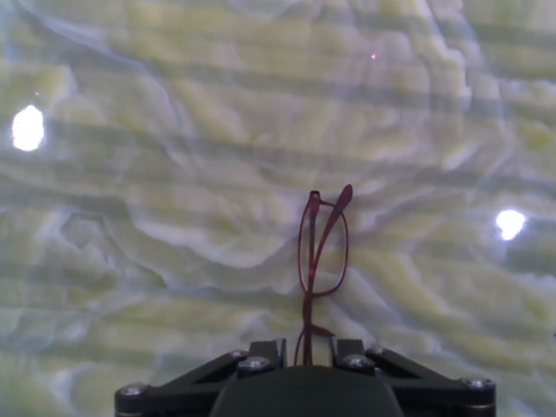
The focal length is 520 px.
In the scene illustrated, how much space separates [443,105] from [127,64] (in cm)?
17.3

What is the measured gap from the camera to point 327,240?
286 mm

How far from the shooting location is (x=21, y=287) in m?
0.30

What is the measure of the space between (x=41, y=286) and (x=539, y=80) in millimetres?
294

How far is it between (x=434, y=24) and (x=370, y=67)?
0.138ft

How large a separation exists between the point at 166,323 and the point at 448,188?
0.17 m

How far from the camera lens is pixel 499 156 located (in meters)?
0.28

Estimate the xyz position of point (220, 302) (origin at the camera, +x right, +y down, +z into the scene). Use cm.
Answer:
(-3.1, 5.2, 29.2)

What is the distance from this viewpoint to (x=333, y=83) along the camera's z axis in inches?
11.18

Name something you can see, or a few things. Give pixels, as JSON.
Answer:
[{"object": "glasses", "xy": [322, 261]}]

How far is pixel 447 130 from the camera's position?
28.0cm

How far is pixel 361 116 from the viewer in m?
0.28

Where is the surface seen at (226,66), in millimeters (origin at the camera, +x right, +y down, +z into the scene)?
(-28, -77, 288)

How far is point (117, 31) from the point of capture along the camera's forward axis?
0.958ft

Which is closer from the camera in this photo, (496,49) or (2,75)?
(496,49)

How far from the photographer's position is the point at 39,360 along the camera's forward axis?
300mm

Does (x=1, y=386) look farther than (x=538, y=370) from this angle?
Yes
